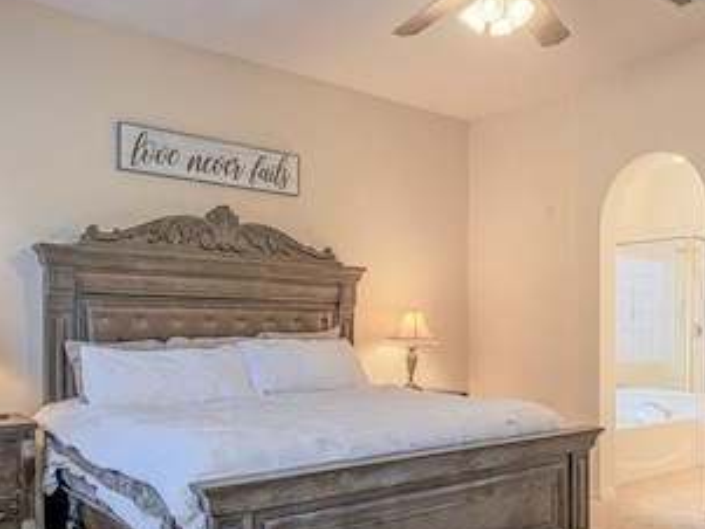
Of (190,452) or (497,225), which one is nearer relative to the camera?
(190,452)

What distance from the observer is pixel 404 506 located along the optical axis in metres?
2.91

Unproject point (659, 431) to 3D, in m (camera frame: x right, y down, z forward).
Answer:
(2.51, 1.36, 5.63)

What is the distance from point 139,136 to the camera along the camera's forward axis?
4.81 meters

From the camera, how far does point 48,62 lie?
4565mm

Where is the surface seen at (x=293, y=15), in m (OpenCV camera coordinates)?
(-0.31, -1.41, 4.44)

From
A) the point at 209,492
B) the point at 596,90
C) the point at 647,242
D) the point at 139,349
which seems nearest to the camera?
the point at 209,492

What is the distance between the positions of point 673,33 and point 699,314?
12.5 feet

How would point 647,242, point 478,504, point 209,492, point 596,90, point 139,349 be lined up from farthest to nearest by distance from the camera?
1. point 647,242
2. point 596,90
3. point 139,349
4. point 478,504
5. point 209,492

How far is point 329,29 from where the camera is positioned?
4.61 meters

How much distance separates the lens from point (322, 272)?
533 cm

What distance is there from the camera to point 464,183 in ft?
21.0

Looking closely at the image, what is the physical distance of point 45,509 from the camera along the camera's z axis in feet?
13.7

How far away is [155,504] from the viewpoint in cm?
271

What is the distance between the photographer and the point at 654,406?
664 cm

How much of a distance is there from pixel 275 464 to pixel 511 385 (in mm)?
3592

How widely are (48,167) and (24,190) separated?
191 mm

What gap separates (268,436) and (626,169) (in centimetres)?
337

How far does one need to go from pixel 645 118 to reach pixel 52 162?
12.1 feet

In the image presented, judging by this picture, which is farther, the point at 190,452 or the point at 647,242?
the point at 647,242

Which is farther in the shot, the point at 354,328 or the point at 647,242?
the point at 647,242

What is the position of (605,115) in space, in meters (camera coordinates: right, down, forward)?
(1.80, -1.05, 5.14)

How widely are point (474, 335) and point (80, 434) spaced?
3.60 metres
